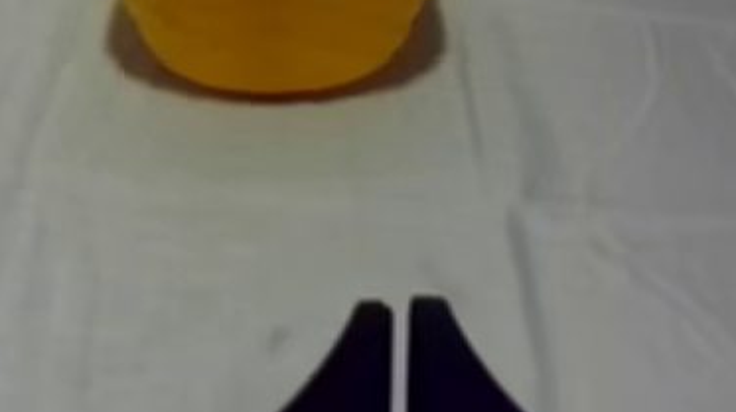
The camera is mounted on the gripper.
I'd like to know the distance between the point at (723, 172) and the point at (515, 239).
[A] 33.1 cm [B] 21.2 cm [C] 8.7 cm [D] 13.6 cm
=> [D]
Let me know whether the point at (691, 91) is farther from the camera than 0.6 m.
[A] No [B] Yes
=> [A]
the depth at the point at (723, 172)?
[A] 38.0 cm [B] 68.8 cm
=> [A]
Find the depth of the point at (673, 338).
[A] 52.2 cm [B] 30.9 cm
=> [B]
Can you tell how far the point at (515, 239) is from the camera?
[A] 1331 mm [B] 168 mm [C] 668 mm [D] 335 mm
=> [D]
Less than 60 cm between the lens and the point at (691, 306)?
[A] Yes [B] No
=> [A]
